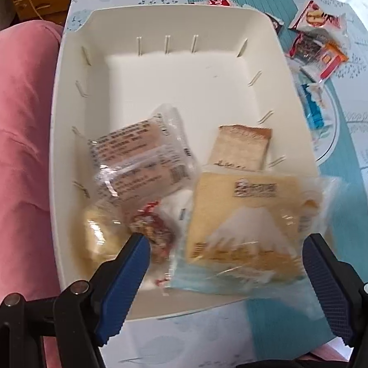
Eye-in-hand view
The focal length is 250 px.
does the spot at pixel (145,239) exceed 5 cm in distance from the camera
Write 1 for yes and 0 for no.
1

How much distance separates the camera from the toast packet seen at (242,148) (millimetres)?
289 mm

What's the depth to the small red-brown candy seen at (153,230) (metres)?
0.252 m

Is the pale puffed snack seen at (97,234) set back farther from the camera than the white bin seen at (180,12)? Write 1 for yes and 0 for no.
0

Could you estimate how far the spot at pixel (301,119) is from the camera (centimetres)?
23.4 cm

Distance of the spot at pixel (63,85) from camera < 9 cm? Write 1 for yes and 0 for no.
0

